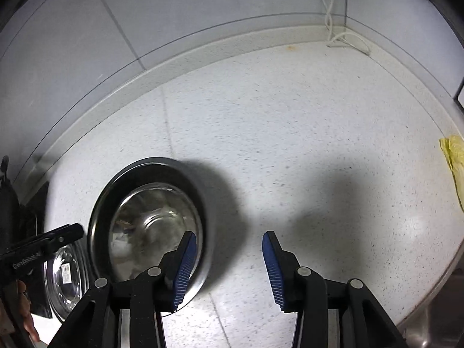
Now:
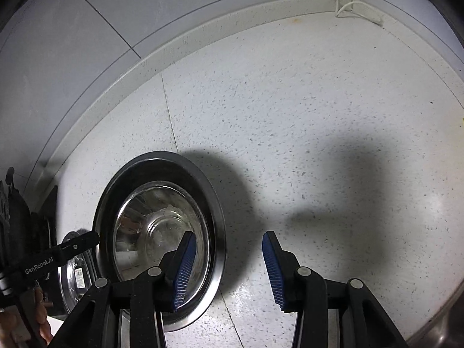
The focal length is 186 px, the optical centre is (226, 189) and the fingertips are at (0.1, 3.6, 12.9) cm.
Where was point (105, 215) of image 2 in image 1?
[103, 210]
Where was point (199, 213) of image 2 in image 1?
[195, 214]
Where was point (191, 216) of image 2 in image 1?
[186, 216]
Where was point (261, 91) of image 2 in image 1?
[252, 113]
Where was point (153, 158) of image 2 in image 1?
[155, 162]
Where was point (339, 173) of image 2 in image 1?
[314, 186]
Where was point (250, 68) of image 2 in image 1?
[243, 91]
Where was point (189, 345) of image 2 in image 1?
[175, 338]
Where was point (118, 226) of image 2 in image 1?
[114, 222]
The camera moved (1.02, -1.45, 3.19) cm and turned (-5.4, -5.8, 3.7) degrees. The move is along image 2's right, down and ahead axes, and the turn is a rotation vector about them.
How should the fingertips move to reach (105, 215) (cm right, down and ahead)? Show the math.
Same point in image 1: (103, 210)
Lens distortion: significant, but it mostly cancels in the depth
Without the rotation = (103, 210) rotated by (5.4, 5.8, -3.7) degrees = (130, 198)
Disparity in x = 130 - 105 = 25 px
Pixels from centre = 130 - 226 = -96 px
Depth = (focal length * move right - pixels from centre * move ahead) / disparity = (186 * 1.02 - (-96) * 3.19) / 25 = (189.72 - (-306.24)) / 25 = 495.96 / 25 = 19.8 cm
Right of the camera ~ -15.4 cm
Down from the camera ~ 3.3 cm
From the fingertips = (right, down, depth) - fingertips = (-15.4, 3.3, 19.8) - (0.1, 3.6, 12.9) = (-15.5, -0.3, 6.9) cm
Would closing now pinch that exact spot? no
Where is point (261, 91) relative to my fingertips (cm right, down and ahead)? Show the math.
Same point in image 1: (252, 113)
Lens distortion: too large to triangulate
Estimated depth ~ 22.8 cm
Right of the camera ~ 4.9 cm
Down from the camera ~ -13.6 cm
From the fingertips = (right, down, depth) - fingertips = (4.9, -13.6, 22.8) - (0.1, 3.6, 12.9) = (4.8, -17.2, 9.9) cm
Would closing now pinch that exact spot? no
